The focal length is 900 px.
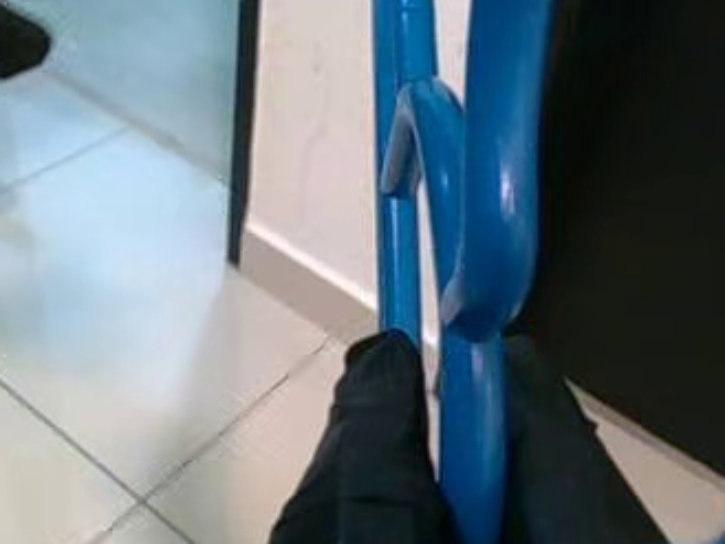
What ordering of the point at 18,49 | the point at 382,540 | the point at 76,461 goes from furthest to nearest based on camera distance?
the point at 76,461, the point at 18,49, the point at 382,540

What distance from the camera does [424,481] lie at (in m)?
0.071

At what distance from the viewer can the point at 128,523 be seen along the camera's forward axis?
0.894 m

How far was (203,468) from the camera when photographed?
3.126 ft

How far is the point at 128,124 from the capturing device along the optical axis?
4.394ft

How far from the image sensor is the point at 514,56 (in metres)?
0.070

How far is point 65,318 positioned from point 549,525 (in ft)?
3.467

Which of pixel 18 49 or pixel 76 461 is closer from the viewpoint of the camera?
pixel 18 49

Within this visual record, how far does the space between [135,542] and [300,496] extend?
0.874 meters

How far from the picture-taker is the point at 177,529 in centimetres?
89.7

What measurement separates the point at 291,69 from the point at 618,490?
3.108ft

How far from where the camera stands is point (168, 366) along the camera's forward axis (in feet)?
3.397

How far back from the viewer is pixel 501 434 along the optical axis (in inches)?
2.92

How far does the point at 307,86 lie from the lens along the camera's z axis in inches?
38.71

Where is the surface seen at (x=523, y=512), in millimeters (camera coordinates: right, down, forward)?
(13, 19, 70)

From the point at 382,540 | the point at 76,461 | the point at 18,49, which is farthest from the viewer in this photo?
the point at 76,461

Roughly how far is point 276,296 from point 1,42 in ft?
3.107

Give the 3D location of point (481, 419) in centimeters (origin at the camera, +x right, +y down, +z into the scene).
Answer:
(1.0, 1.2, 7.4)

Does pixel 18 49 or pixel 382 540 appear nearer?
pixel 382 540

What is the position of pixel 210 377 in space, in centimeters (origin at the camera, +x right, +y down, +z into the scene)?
(-17.6, 12.2, 103.2)

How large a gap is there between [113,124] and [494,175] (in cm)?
133.8

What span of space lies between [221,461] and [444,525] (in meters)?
0.924

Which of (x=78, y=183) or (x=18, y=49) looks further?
(x=78, y=183)
